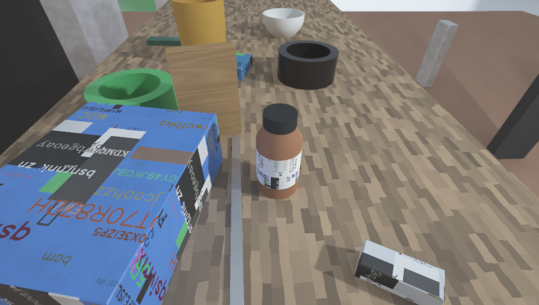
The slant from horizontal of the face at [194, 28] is 88°.
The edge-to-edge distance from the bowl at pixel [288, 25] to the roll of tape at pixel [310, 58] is 14.1 centimeters.
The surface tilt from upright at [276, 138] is 26°.
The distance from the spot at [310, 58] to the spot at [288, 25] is 23.2 centimeters.
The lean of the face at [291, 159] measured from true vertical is 1°.
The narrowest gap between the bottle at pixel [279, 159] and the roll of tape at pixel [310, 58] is 19.8 centimeters.
